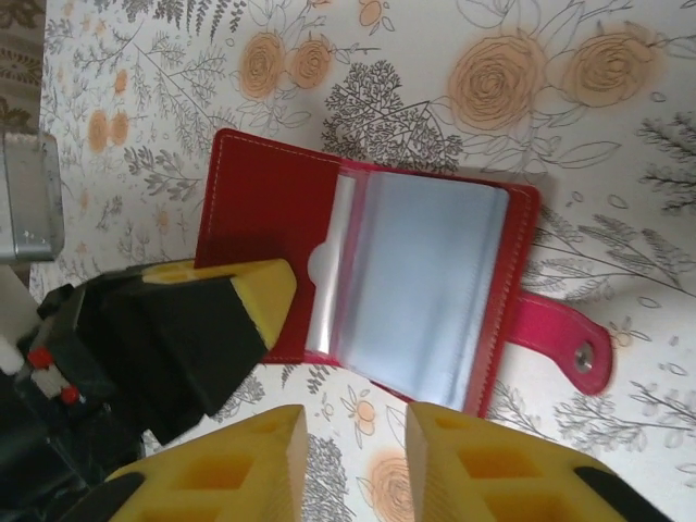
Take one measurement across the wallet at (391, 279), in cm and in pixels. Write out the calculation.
Actual size ≈ 15.8 cm
Edges: (197, 242), (584, 316)
Size in the image = √((584 − 197)² + (316 − 242)²) = 394 px
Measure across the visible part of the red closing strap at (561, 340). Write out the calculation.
Actual size ≈ 2.1 cm
Edges: (550, 358), (580, 314)
Size in the image = √((580 − 550)² + (358 − 314)²) = 53 px
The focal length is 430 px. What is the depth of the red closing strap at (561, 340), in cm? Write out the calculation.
Distance from the camera = focal length × actual size ÷ size in the image = 430 × 2.1 ÷ 53 = 17.0 cm
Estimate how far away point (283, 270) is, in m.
0.190
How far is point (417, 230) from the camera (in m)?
0.191
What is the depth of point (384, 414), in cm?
21.1
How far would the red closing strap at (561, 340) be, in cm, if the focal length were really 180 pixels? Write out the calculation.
Distance from the camera = focal length × actual size ÷ size in the image = 180 × 2.1 ÷ 53 = 7.1 cm
